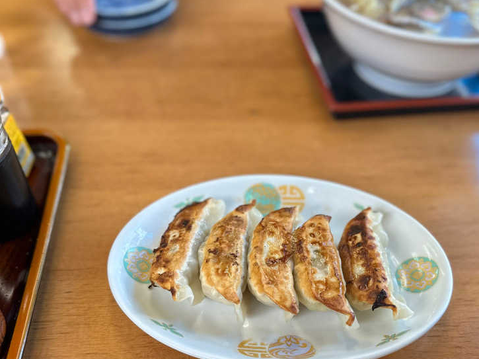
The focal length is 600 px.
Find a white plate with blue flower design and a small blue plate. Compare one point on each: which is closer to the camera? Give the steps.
White plate with blue flower design: at (265, 320), depth ≈ 40.7 cm
Small blue plate: at (136, 20), depth ≈ 64.6 cm
Depths: 40.7 < 64.6
Answer: white plate with blue flower design
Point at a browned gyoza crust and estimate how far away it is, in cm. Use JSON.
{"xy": [331, 260], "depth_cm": 40.9}
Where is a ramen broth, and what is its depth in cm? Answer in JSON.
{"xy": [421, 0], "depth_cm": 58.6}
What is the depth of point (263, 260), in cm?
40.9
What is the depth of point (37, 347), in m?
0.40
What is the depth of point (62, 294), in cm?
42.2
